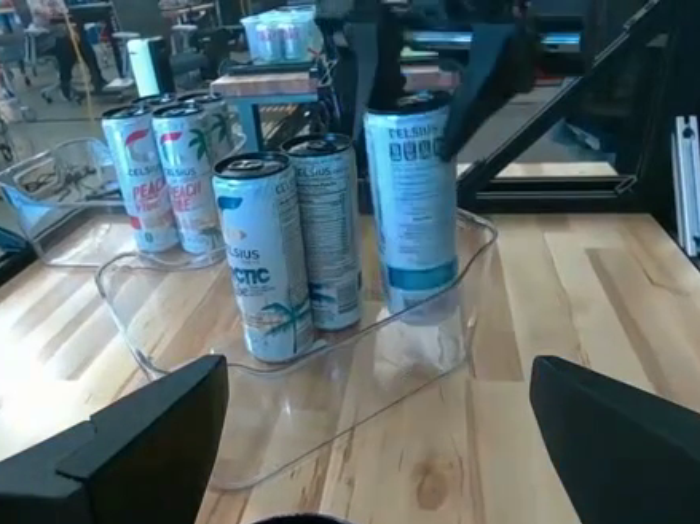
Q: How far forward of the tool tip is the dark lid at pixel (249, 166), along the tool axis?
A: 26.4 cm
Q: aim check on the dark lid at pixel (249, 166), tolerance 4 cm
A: no
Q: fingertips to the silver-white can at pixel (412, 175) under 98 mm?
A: no
